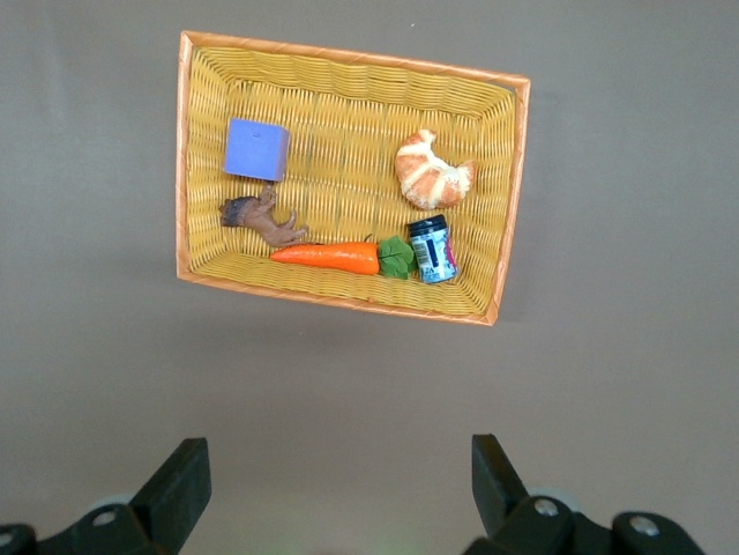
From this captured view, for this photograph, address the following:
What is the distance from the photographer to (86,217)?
1.962 ft

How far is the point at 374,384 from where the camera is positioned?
2.041 ft

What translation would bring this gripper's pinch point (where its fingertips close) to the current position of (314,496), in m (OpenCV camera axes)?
(-0.074, 0.259, 0.490)

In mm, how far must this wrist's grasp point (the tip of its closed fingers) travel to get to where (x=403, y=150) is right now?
434

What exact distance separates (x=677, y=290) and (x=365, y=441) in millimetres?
468

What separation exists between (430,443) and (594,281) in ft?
1.034

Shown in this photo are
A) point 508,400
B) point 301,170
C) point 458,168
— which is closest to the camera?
point 458,168

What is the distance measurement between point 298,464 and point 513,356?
34.3cm

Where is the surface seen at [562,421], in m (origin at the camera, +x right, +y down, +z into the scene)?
(0.267, 0.199, 0.622)

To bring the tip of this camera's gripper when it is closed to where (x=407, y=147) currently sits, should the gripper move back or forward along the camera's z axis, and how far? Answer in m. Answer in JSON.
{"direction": "forward", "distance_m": 0.374}

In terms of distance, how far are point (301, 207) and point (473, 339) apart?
0.951 feet

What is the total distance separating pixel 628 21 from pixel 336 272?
467 millimetres

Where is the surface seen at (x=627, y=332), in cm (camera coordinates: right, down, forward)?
(34.3, 7.1, 59.6)

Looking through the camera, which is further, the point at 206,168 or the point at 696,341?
the point at 696,341

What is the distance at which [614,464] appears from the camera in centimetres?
63.0

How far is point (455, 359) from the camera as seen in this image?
0.612m

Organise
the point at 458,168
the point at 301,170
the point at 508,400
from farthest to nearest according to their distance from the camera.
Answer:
the point at 508,400 > the point at 301,170 > the point at 458,168

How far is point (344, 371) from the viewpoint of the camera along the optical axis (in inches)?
24.42

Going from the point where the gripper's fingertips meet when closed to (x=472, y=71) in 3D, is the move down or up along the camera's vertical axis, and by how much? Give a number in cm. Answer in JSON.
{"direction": "up", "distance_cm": 28.3}

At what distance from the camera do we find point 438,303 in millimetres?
544

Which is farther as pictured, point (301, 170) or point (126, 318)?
point (126, 318)

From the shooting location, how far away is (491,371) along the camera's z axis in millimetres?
613

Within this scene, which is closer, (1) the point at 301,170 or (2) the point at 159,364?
(1) the point at 301,170

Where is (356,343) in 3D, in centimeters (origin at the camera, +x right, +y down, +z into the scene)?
(-2.2, 8.8, 61.3)

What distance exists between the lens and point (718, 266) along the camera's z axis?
576 millimetres

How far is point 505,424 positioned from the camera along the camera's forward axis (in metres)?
0.625

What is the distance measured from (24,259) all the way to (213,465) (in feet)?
1.278
